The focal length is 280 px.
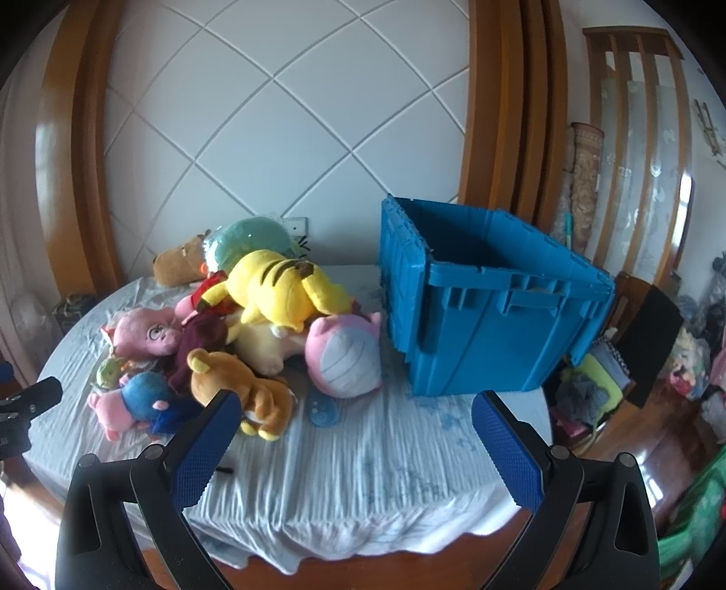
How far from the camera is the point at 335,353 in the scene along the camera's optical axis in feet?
1.48

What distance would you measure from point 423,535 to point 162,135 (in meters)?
1.45

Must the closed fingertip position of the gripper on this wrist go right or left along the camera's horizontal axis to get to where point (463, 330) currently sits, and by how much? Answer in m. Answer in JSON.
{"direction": "right", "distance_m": 0.167}

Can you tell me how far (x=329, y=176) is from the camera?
944 mm

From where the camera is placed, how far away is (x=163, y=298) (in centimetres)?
78.4

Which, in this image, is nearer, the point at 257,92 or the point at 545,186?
the point at 257,92

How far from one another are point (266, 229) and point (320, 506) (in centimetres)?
65.1

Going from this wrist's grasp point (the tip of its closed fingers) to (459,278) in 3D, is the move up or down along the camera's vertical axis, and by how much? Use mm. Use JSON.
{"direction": "up", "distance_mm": 79}

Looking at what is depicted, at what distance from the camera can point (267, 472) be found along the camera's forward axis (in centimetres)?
37.1

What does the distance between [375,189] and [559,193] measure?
855 millimetres

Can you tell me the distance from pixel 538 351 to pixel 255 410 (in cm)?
51.5

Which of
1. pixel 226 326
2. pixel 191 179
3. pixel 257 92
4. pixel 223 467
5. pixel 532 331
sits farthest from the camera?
pixel 191 179

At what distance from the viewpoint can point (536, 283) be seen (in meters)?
0.36

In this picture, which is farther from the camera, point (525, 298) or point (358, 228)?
point (358, 228)

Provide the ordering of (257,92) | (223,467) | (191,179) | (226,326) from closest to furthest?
1. (223,467)
2. (226,326)
3. (257,92)
4. (191,179)

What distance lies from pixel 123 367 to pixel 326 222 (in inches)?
33.24

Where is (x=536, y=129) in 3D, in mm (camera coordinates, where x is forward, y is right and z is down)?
(770, 713, -717)

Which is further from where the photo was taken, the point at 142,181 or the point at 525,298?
the point at 142,181

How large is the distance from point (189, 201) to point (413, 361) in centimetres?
98.2

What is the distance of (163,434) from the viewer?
36.3 cm

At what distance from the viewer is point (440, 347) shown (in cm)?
44.4

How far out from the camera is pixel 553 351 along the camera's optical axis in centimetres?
46.1

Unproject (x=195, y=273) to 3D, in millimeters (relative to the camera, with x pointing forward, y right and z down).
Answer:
(828, -543, -123)

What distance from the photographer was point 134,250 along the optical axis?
91.5 centimetres

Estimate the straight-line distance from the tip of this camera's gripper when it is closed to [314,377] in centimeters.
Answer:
35.9

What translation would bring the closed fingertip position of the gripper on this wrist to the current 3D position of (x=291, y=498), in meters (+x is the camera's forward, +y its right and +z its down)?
(0.209, -0.097, 0.242)

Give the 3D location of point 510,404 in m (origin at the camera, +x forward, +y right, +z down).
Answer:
(0.509, 0.325, 0.201)
